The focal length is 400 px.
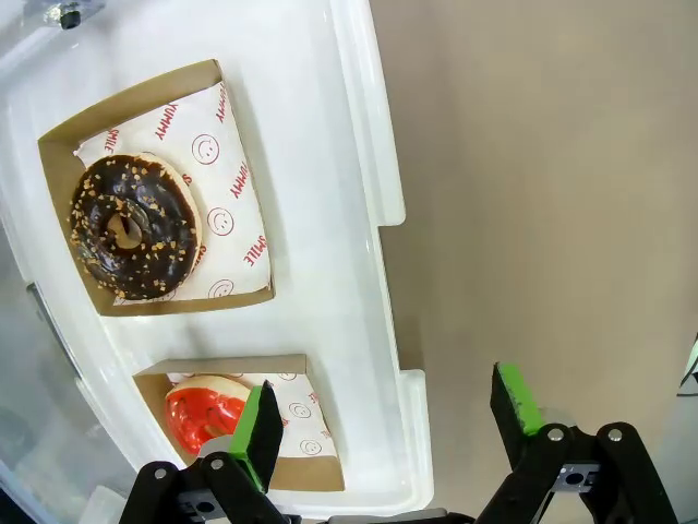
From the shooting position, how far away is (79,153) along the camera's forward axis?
218 mm

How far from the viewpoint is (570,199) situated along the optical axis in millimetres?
209

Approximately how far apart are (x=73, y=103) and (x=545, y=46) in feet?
0.962

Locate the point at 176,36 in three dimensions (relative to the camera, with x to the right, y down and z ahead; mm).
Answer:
(-98, -131, 183)

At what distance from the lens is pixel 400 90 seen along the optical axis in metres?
0.195

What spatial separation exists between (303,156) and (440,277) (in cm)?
10.8

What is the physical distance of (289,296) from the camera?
0.805 ft

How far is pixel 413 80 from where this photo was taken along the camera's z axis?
0.629ft

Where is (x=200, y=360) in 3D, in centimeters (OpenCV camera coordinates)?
(-10.9, 6.8, 27.3)

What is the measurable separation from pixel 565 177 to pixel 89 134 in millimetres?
296

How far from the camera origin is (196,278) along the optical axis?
242 millimetres

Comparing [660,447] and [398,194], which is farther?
[660,447]

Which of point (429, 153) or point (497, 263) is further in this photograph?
point (497, 263)

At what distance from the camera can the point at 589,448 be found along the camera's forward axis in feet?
0.285

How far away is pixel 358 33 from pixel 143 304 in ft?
0.677

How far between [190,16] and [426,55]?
13.3 centimetres

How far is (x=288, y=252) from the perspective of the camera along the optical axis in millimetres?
234

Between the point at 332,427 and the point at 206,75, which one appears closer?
the point at 206,75

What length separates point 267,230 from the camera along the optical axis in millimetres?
228

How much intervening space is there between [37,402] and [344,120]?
0.351 m

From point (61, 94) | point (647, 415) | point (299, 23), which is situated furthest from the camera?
point (647, 415)

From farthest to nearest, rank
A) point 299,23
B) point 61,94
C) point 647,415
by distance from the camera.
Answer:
point 647,415 → point 61,94 → point 299,23

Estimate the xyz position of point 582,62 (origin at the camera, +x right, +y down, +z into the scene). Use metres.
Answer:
(0.132, -0.116, 0.175)
